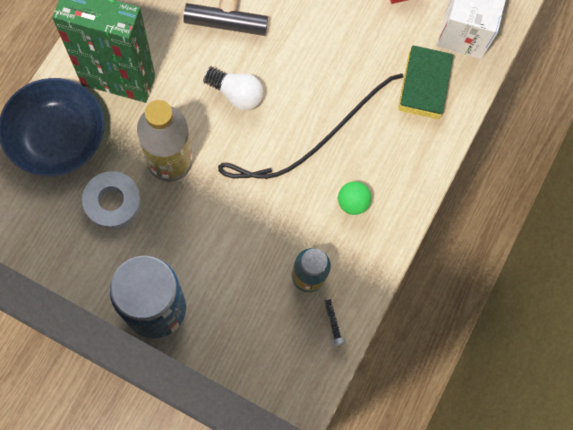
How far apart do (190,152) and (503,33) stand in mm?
468

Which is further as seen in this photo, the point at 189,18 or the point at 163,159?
the point at 189,18

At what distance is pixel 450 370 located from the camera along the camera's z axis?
5.824ft

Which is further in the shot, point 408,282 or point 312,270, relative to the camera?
point 408,282

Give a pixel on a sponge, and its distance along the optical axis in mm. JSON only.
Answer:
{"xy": [425, 82], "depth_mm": 1130}

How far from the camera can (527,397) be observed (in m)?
1.180

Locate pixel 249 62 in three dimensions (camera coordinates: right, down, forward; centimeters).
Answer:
(-5.0, -20.5, 115.1)

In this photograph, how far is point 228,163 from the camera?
110.6 cm

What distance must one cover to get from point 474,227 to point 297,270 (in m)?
0.932

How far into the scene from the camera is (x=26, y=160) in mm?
1084

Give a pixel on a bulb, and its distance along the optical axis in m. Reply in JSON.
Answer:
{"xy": [235, 88], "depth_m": 1.094}

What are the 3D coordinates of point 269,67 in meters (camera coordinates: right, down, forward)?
(-0.022, -0.197, 1.150)

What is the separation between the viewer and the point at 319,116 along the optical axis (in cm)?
113.6

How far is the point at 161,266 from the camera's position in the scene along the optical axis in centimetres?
92.3

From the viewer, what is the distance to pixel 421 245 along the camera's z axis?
1841 millimetres

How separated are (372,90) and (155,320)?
0.437m

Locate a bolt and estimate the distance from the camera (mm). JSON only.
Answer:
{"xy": [334, 324], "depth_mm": 1053}

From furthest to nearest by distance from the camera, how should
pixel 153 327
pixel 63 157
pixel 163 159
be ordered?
pixel 63 157 → pixel 163 159 → pixel 153 327

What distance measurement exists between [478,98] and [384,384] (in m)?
0.790

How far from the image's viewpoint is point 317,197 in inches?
43.58
